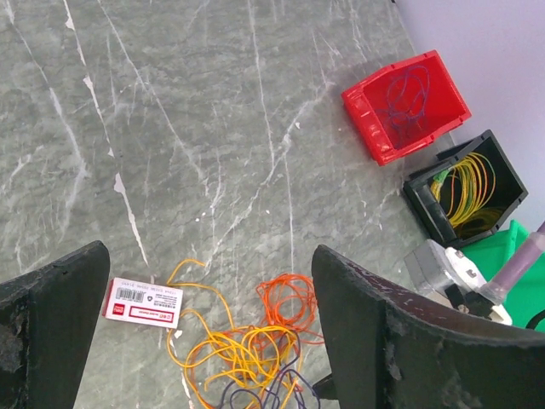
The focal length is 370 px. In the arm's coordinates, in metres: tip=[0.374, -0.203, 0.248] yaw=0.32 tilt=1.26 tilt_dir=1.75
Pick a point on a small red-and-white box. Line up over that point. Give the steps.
Small red-and-white box: at (140, 302)
Going straight down, the gripper lands at: (118, 297)
Gap right in the image ≈ 0.022 m
Gap up in the image ≈ -0.004 m
Image right, in the arm's axes = (cos(yaw), sin(yaw)) = (cos(0.32), sin(0.32)) = (0.949, 0.315)
Image up, in the arm's axes = (-sin(yaw), cos(yaw)) = (-0.315, 0.949)
Move = gap right * image right + gap up * image up = 0.022 * (0.949, 0.315) + (-0.004) * (-0.315, 0.949) = (0.022, 0.003) m
Target = tip + move = (0.374, -0.203) + (0.022, 0.003) = (0.396, -0.200) m
Distance to move = sqrt(0.022^2 + 0.003^2) = 0.022 m
Lined up before the move (within 0.02 m)? 0.022 >= 0.02, so no
